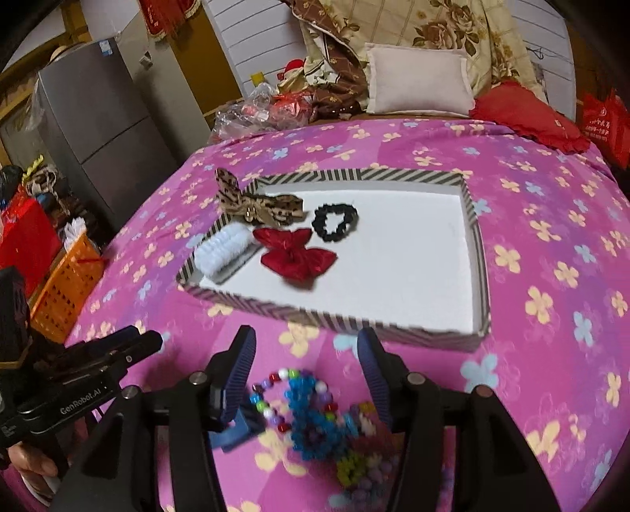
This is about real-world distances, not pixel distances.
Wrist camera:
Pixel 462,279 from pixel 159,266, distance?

~45.3 cm

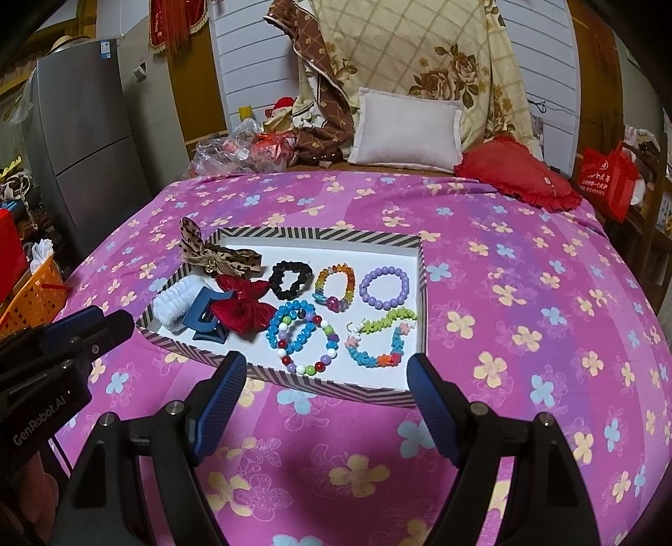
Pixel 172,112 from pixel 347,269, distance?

~159.3 cm

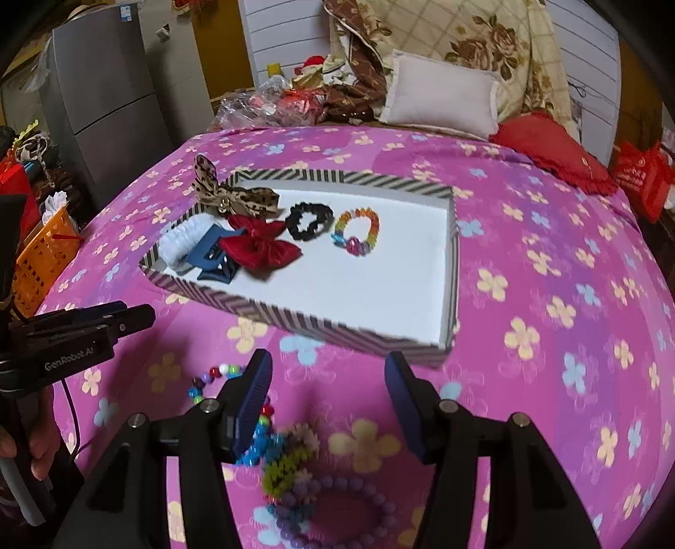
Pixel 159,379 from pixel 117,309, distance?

~7.4 cm

